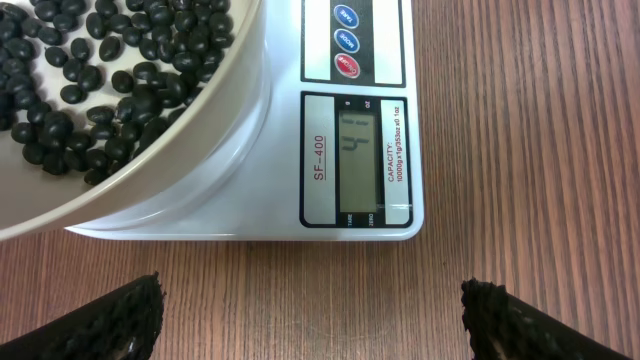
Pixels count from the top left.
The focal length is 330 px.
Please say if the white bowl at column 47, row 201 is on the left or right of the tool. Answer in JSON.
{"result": "left"}
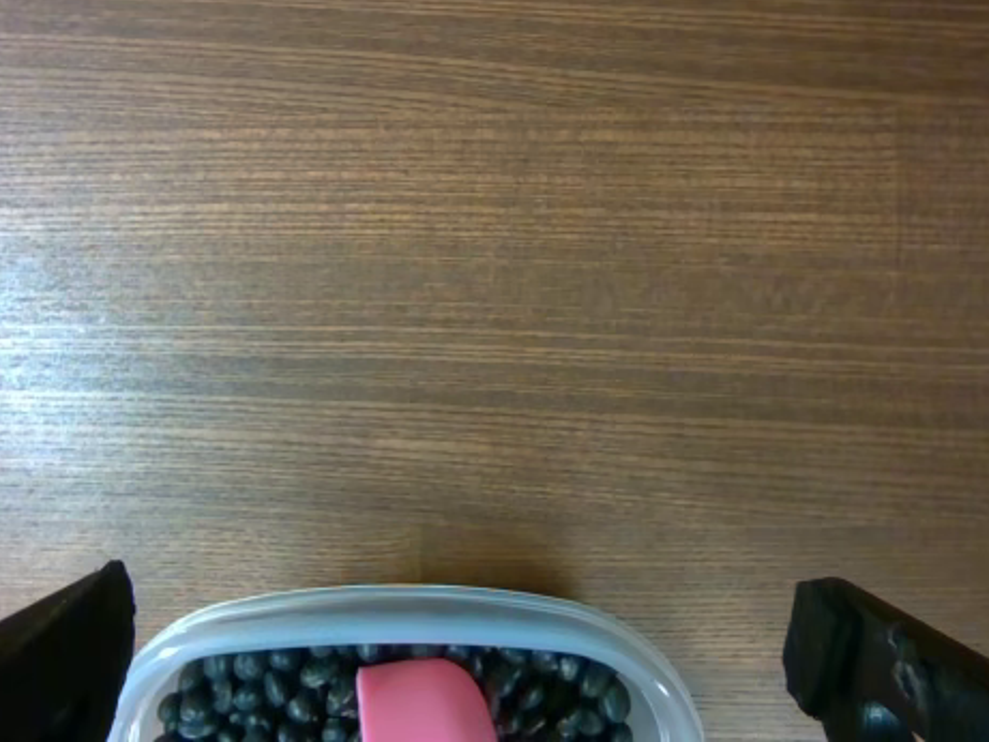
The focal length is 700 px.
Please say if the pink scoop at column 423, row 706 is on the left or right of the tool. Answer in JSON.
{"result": "left"}
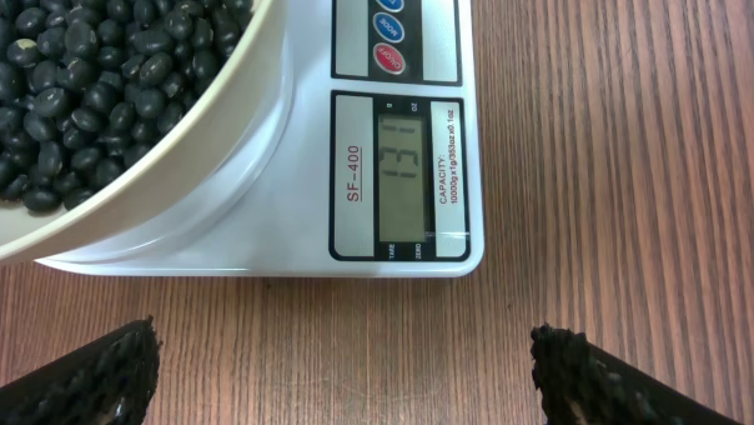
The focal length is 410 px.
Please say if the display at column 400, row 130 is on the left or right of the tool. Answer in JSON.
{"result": "right"}
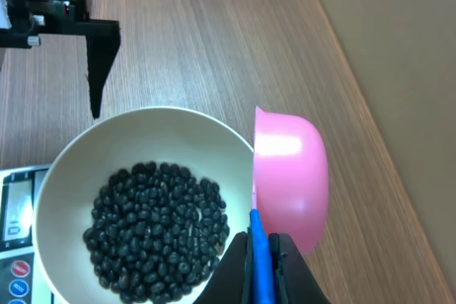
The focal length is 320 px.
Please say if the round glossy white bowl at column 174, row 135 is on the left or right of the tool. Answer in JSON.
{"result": "left"}
